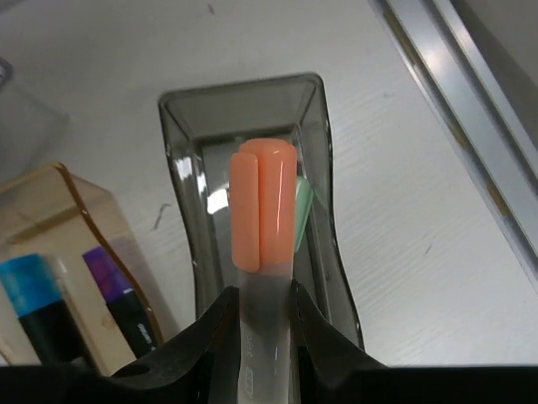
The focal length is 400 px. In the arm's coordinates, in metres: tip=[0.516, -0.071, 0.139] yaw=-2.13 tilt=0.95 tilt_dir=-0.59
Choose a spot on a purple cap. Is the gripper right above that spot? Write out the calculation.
Purple cap: pixel (114, 284)
Spot straight below the gripper: (267, 293)
Offset right in the picture ≈ -0.088 m
Offset up in the picture ≈ 0.001 m
Picture right, in the arm's axes = (cos(yaw), sin(yaw)) = (cos(-2.13), sin(-2.13)) = (-0.531, -0.848)
Picture up, in the arm's axes = (-sin(yaw), cos(yaw)) = (0.848, -0.531)
Move = offset right * picture right + offset up * picture up = -0.088 * (-0.531, -0.848) + 0.001 * (0.848, -0.531) = (0.048, 0.074) m
New position = tip + move = (0.516, -0.071) + (0.048, 0.074) = (0.564, 0.003) m
Length of the move = sqrt(0.048^2 + 0.074^2) = 0.088 m
Lined up (within 0.02 m)? 0.088 >= 0.02, so no
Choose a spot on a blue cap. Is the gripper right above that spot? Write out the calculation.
Blue cap: pixel (25, 276)
Spot straight below the gripper: (267, 293)
Offset right in the picture ≈ -0.136 m
Offset up in the picture ≈ 0.006 m
Picture right, in the arm's axes = (cos(yaw), sin(yaw)) = (cos(-2.13), sin(-2.13)) = (-0.531, -0.848)
Picture up, in the arm's axes = (-sin(yaw), cos(yaw)) = (0.848, -0.531)
Move = offset right * picture right + offset up * picture up = -0.136 * (-0.531, -0.848) + 0.006 * (0.848, -0.531) = (0.077, 0.112) m
New position = tip + move = (0.516, -0.071) + (0.077, 0.112) = (0.593, 0.041) m
Length of the move = sqrt(0.077^2 + 0.112^2) = 0.136 m
Lined up (within 0.02 m)? 0.136 >= 0.02, so no
